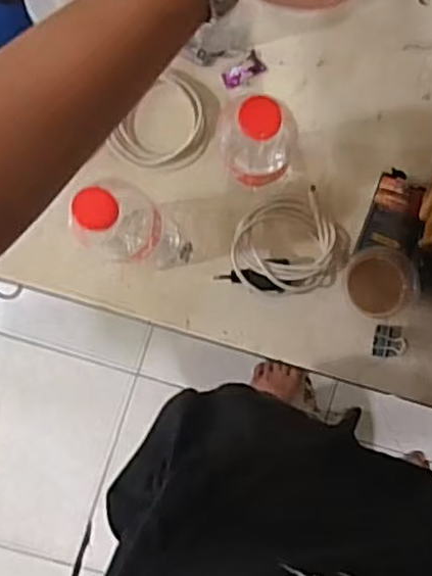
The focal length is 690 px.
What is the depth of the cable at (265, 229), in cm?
70.8
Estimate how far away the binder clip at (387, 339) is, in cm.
73.2
